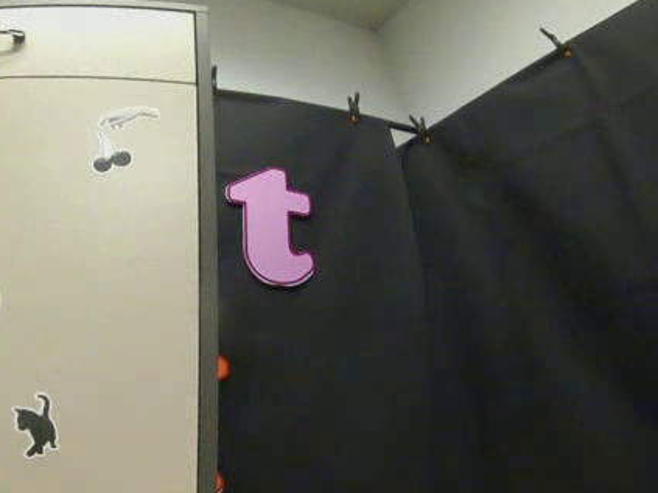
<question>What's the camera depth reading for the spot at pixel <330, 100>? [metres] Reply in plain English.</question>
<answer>Measured from the camera, the spot at pixel <330, 100> is 2.131 meters away.</answer>
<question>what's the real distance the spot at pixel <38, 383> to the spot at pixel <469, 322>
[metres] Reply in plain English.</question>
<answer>The vector from the spot at pixel <38, 383> to the spot at pixel <469, 322> has a length of 0.941 meters.</answer>
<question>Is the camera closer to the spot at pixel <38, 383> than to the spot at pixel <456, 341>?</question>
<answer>Yes.</answer>
